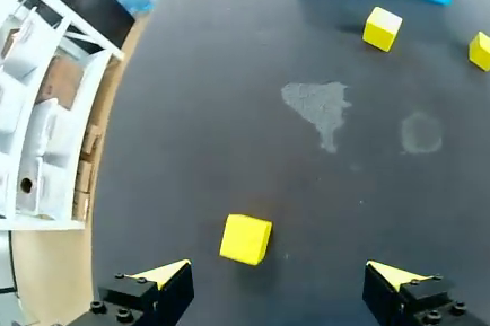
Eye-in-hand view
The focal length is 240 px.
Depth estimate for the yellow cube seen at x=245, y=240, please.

16.9 centimetres

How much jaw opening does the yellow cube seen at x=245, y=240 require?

3.3 centimetres

